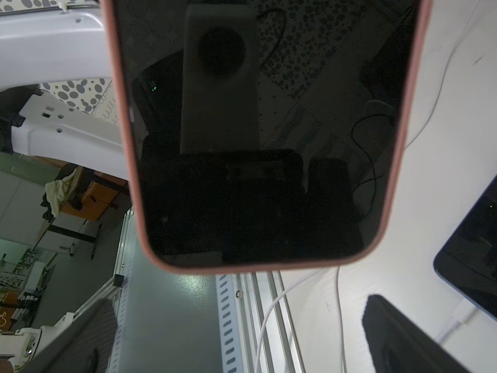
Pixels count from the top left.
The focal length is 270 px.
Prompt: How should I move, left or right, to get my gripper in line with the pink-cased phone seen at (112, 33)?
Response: Left.

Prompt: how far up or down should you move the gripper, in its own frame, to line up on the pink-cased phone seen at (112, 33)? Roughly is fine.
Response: Up: 0.08 m.

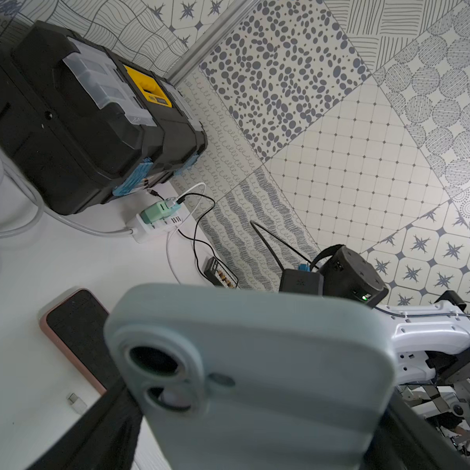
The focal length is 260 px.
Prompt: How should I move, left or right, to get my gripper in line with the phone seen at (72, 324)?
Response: Left.

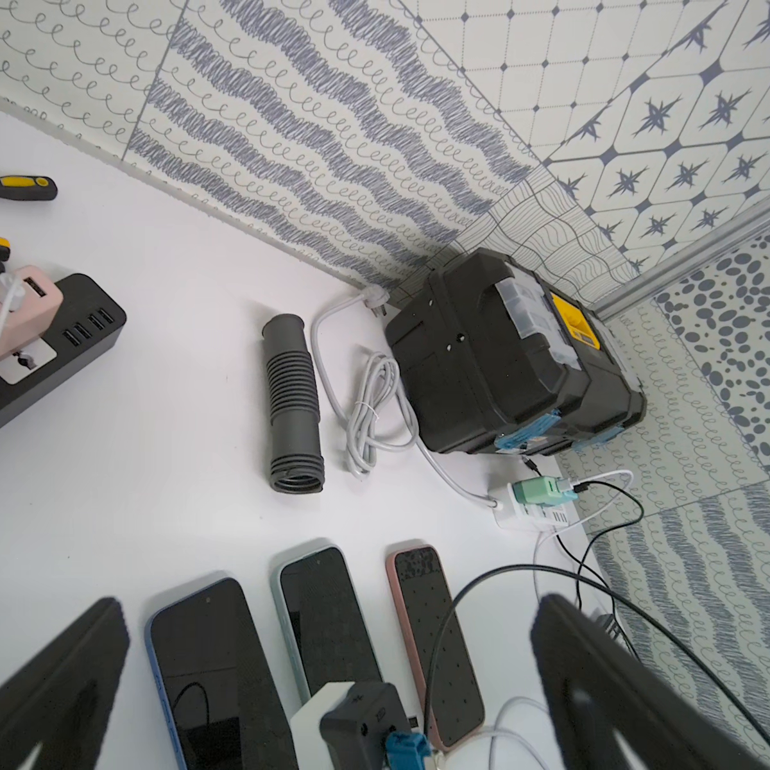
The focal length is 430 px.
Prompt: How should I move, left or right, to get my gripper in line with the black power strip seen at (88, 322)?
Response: Left.

